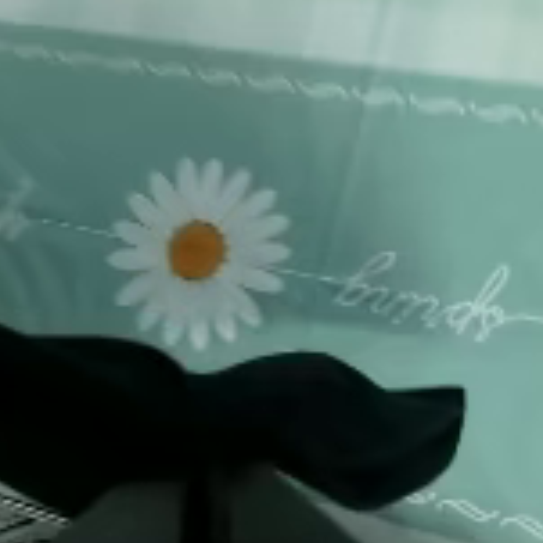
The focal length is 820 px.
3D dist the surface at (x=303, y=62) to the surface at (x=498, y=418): 0.252 m
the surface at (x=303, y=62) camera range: 0.541 m
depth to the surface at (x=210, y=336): 0.534 m
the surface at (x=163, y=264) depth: 0.544 m
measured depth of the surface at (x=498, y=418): 0.496 m
